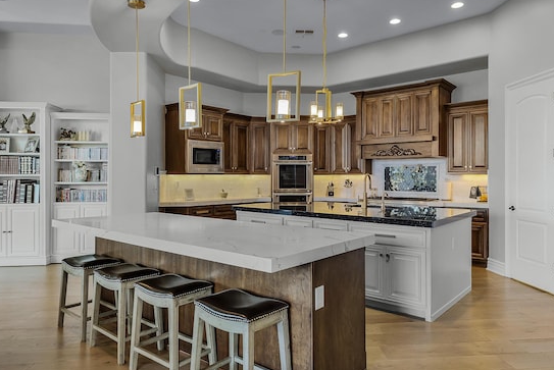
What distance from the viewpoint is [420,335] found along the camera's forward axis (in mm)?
3320

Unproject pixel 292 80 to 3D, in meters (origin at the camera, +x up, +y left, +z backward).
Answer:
(1.96, -0.29, -7.75)

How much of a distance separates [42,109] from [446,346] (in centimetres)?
598

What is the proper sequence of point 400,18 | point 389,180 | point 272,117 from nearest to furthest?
point 272,117 < point 400,18 < point 389,180

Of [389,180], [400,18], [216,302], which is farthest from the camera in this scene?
[389,180]

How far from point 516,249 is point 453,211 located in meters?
1.54

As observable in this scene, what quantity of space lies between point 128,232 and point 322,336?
146cm

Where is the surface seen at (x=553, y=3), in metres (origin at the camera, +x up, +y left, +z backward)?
(2.00, -3.04, -4.45)

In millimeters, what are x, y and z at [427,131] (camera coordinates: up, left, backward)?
(827, -2356, -6389)

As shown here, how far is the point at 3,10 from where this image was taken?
605 centimetres

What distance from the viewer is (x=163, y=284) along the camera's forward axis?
2.69 metres

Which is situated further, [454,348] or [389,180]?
[389,180]

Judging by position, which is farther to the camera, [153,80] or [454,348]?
[153,80]

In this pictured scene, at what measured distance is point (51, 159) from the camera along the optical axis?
6.26 meters

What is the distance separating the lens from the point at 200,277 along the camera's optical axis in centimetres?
297

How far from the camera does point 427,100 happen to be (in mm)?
6394

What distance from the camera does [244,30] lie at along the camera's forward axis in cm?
651

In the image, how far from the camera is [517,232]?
199 inches

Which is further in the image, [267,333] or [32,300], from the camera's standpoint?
[32,300]

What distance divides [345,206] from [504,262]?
94.1 inches

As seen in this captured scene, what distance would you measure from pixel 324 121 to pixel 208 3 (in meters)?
2.45

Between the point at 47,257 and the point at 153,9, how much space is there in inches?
154

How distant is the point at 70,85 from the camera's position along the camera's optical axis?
676cm
